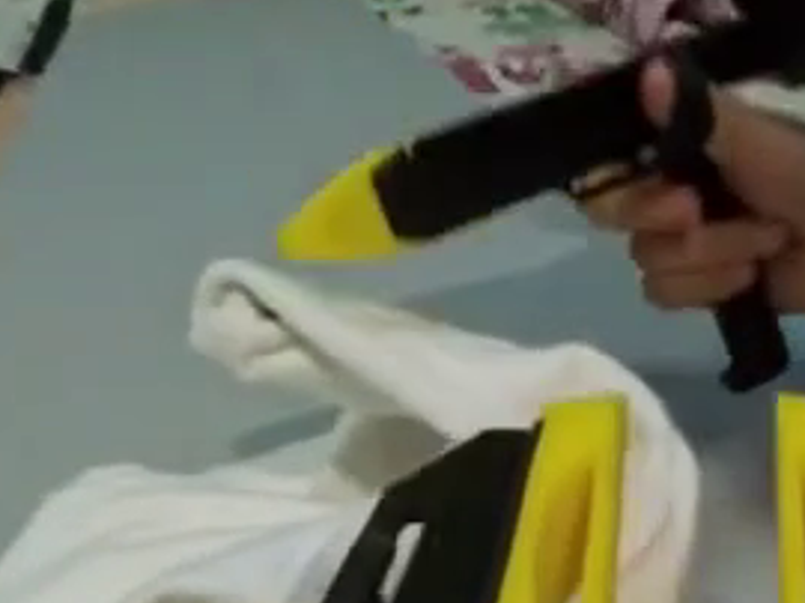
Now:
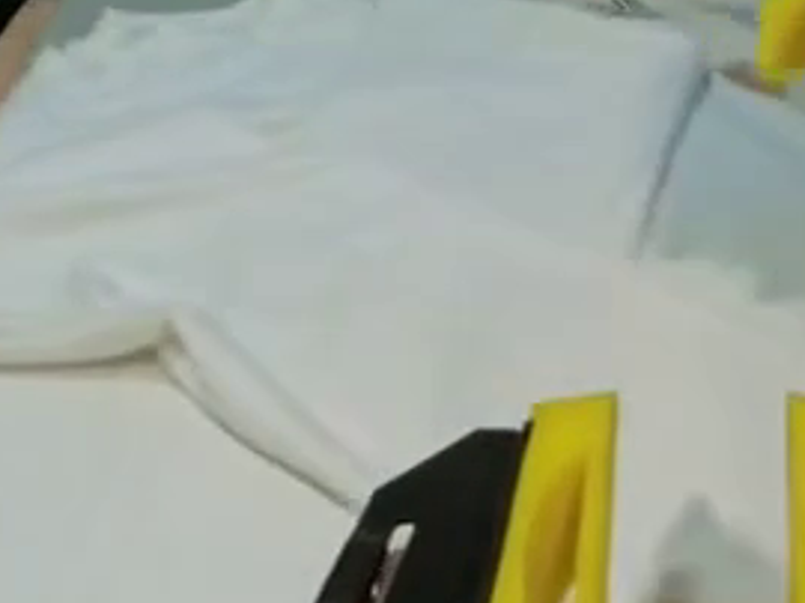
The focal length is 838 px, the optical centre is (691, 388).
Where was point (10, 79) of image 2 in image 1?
out of view
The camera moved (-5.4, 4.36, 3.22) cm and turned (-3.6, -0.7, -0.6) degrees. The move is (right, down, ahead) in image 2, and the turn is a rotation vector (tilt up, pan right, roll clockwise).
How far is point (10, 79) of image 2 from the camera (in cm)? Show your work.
Same point in image 1: out of view, so can't triangulate
Estimated depth ≈ 72.7 cm
